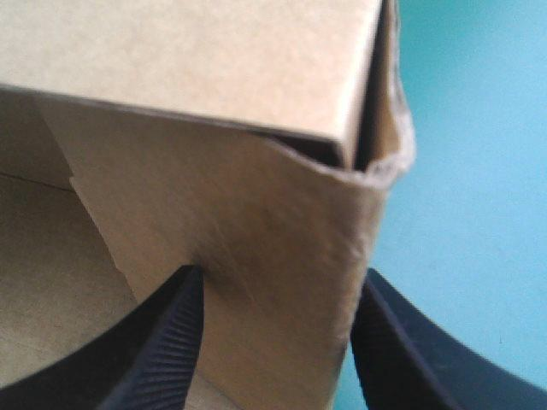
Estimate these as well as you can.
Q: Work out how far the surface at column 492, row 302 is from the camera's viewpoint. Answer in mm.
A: 236
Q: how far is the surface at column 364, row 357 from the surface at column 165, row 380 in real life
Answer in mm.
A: 49
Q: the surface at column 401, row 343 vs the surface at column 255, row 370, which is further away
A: surface at column 255, row 370
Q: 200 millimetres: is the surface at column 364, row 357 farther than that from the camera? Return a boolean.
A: False
